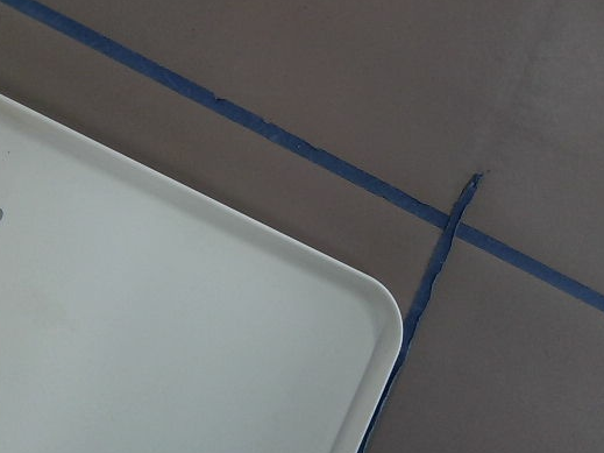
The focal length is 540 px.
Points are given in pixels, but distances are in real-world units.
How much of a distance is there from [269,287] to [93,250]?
101 mm

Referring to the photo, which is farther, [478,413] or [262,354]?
[478,413]

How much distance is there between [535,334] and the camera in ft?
1.144

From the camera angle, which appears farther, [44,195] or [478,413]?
[478,413]

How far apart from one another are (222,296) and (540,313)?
204 mm

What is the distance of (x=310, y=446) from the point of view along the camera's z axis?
31.5 cm

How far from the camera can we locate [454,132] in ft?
1.142

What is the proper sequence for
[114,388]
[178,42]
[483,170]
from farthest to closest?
[483,170]
[178,42]
[114,388]

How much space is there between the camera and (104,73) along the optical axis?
0.311 meters

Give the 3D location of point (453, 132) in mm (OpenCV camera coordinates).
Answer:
(97, -61, 348)

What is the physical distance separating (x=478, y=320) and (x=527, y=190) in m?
0.091

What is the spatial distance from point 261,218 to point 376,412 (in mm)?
135

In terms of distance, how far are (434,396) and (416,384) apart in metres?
0.014

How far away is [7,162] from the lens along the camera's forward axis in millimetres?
297

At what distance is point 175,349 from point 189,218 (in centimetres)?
7.5

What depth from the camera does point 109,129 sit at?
309mm

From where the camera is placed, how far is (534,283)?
0.351 meters

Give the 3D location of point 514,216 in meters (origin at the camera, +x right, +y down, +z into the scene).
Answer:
(0.138, -0.007, 0.352)

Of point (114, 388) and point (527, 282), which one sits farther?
point (527, 282)

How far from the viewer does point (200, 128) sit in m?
0.319

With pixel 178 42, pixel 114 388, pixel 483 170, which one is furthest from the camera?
pixel 483 170

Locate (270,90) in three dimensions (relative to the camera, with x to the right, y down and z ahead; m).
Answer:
(-0.019, -0.083, 0.328)

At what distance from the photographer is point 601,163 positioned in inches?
14.43
